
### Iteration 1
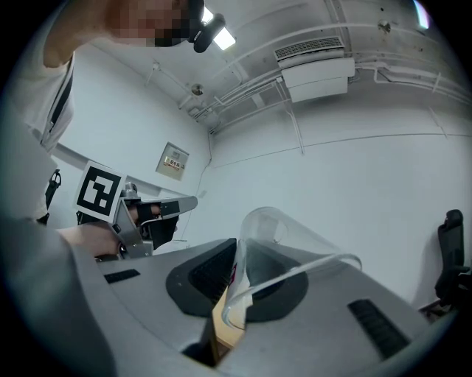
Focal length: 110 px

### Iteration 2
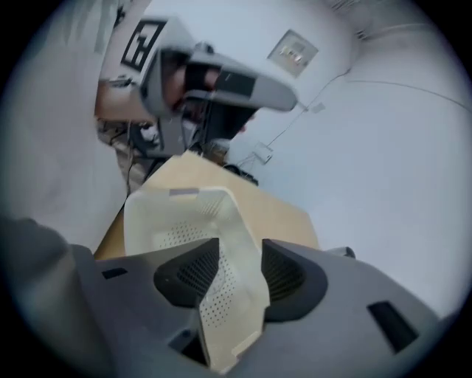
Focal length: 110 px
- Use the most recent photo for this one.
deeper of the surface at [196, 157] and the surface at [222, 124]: The surface at [196, 157].
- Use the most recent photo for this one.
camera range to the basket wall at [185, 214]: 0.31 m.
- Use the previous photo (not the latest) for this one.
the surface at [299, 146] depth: 1.30 m.
